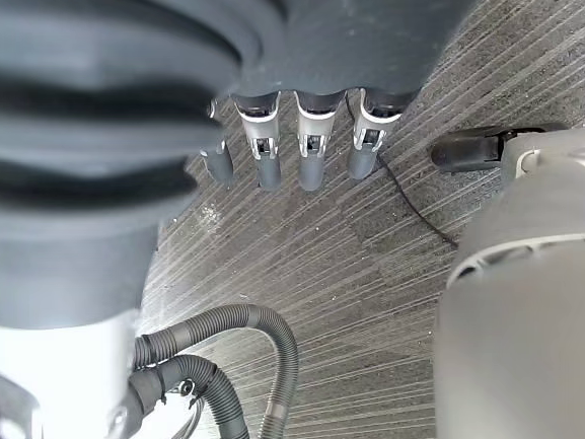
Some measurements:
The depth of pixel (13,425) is 8.3cm.
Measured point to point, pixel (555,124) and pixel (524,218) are 46.2cm apart.
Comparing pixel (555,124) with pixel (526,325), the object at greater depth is pixel (555,124).
